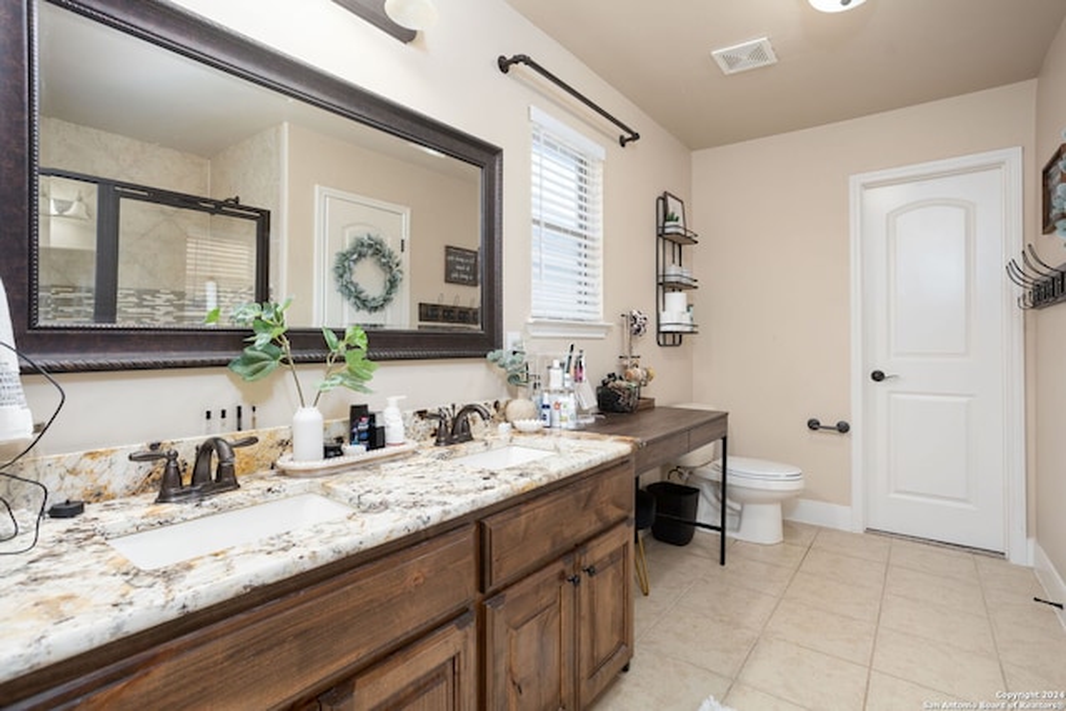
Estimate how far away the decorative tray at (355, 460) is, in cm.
137.9
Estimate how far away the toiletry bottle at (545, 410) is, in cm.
213.7
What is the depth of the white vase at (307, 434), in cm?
138.0
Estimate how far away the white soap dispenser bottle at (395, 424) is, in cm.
162.1
